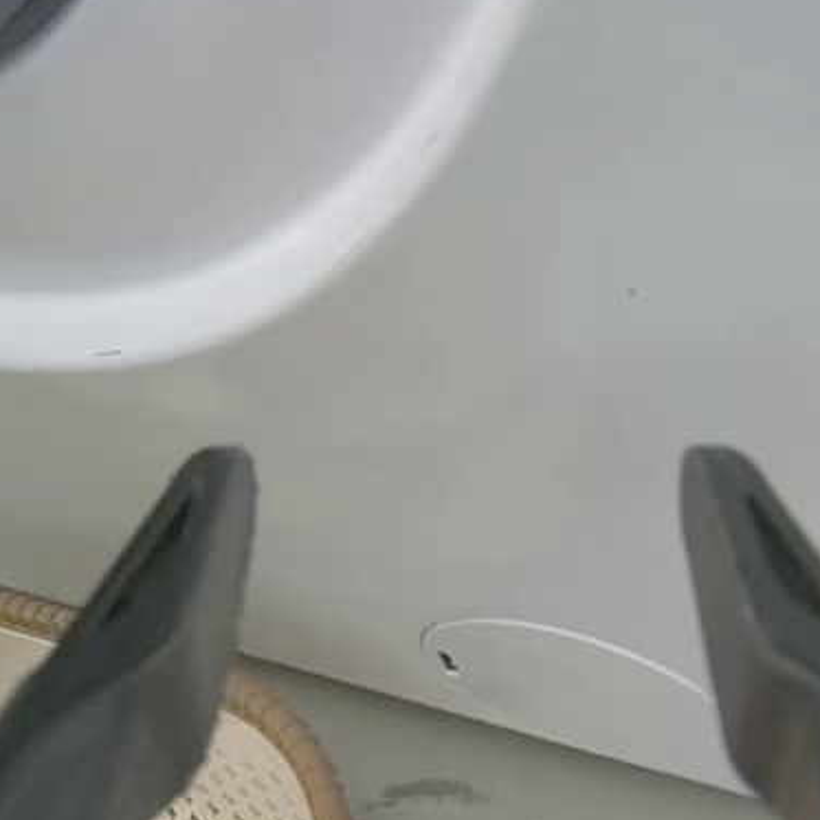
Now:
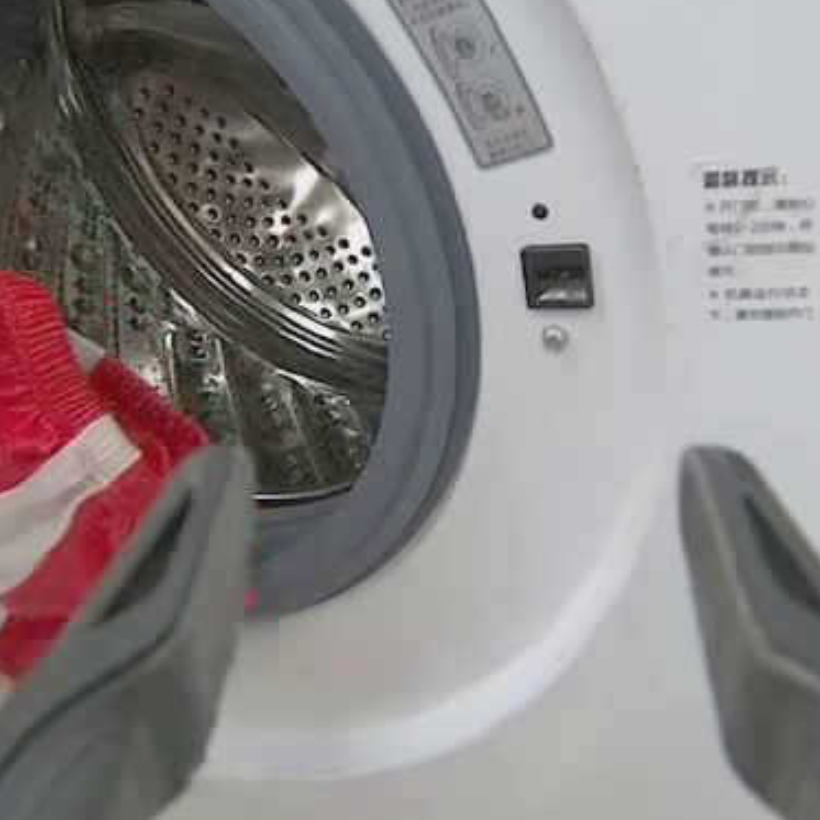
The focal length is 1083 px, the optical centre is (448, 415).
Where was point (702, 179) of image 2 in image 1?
out of view
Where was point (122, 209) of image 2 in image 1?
out of view
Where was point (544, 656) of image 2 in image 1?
[408, 150]
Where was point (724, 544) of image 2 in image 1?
on the gripper
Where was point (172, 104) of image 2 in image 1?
out of view
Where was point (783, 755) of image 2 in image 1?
on the gripper
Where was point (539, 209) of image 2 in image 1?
out of view
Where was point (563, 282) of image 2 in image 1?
out of view
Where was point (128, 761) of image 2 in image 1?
on the gripper
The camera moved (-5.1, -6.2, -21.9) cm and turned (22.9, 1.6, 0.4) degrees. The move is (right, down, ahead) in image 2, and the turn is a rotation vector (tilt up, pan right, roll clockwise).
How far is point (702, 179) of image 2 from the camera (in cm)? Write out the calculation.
Same point in image 1: out of view, so can't triangulate
Depth by eye: about 30.1 cm
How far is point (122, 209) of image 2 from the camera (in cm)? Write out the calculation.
Same point in image 1: out of view, so can't triangulate
Depth by eye: about 82.0 cm
